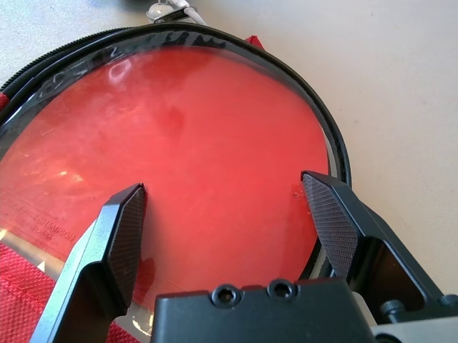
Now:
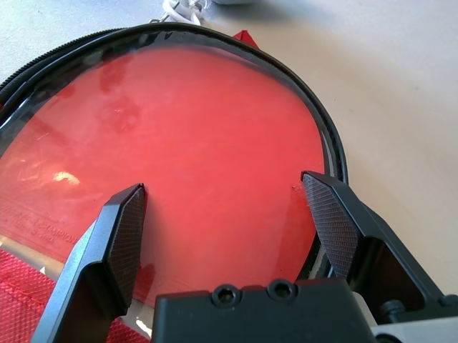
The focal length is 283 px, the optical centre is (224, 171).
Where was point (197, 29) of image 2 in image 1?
[206, 30]
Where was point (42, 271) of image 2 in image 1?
[40, 267]
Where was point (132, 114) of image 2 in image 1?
[136, 114]
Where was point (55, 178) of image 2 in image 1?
[57, 174]
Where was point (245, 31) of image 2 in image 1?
[255, 37]
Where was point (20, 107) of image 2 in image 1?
[27, 102]
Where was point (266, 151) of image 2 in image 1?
[268, 158]
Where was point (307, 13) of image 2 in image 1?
[318, 21]
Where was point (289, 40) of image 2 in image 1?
[298, 47]
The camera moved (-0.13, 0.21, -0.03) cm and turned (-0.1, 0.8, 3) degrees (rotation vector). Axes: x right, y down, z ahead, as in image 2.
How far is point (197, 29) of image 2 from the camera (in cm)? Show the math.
Same point in image 1: (206, 30)
Lens distortion: small
Corrected for the turn = (206, 30) rotated by (0.1, -0.8, -3) degrees = (195, 30)
Shift in x = 195 - 197 = -2 px, too small to triangulate
Depth ≈ 15.8 cm
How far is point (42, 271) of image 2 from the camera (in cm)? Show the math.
Same point in image 1: (40, 267)
Lens distortion: small
Corrected for the turn = (40, 267) rotated by (0.1, -0.8, -3) degrees = (40, 277)
Shift in y = 277 - 271 = 6 px, too small to triangulate
Depth ≈ 10.9 cm
